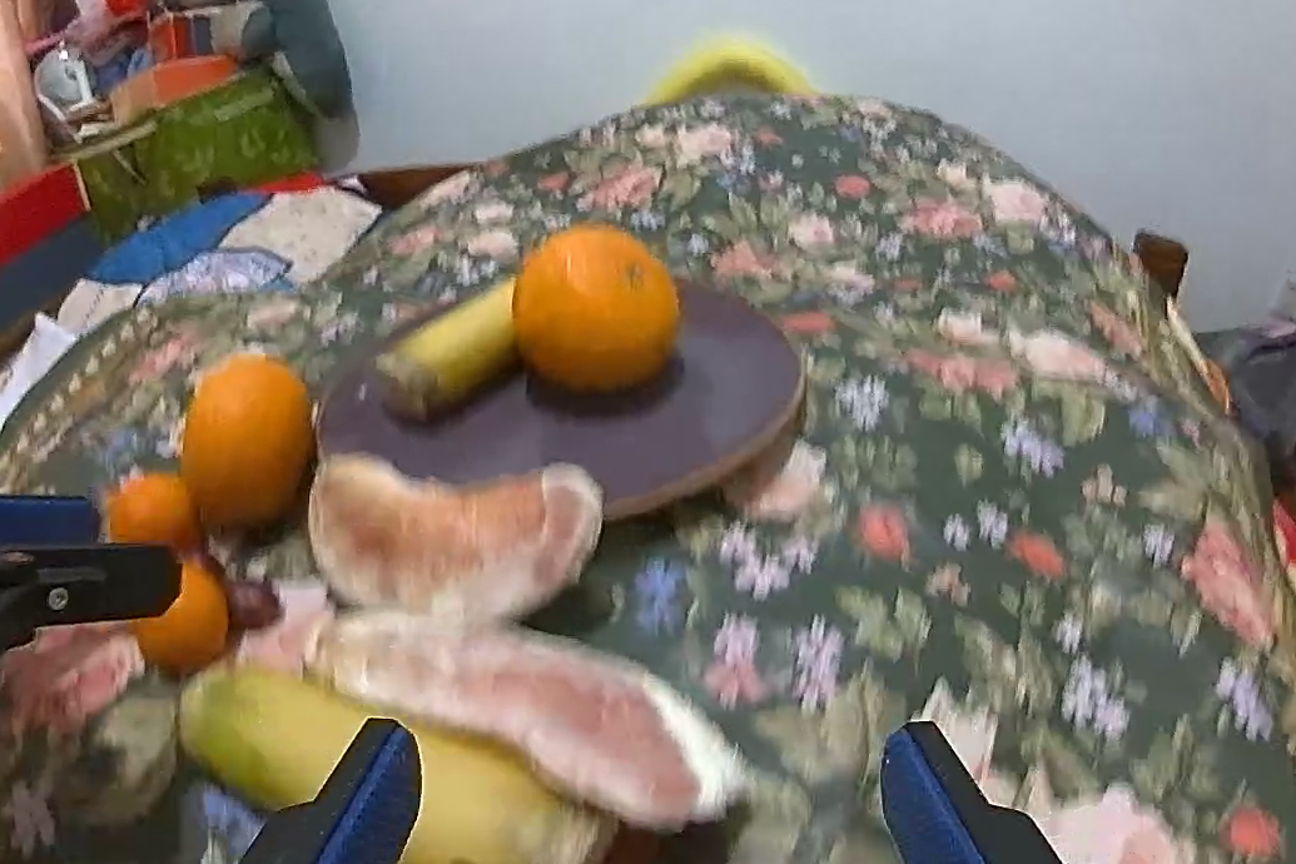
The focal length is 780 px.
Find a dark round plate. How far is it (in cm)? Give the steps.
Location: (671, 438)
Endpoints: (381, 457), (802, 369)
Size in pixels = sqrt((802 - 381)^2 + (457 - 369)^2) = 430 px
True size: about 16.7 cm
Depth = focal length * true size / size in pixels = 780 * 16.7 / 430 = 30.3 cm
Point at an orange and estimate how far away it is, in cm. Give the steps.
Location: (595, 302)
Endpoints: (514, 308), (679, 308)
Size in pixels = 679 - 514 = 165 px
True size: about 6.3 cm
Depth = focal length * true size / size in pixels = 780 * 6.3 / 165 = 29.8 cm
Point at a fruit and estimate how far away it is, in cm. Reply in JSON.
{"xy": [247, 432], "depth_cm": 24.0}
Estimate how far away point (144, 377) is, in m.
0.344
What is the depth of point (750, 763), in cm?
18.5
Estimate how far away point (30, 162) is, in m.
1.164
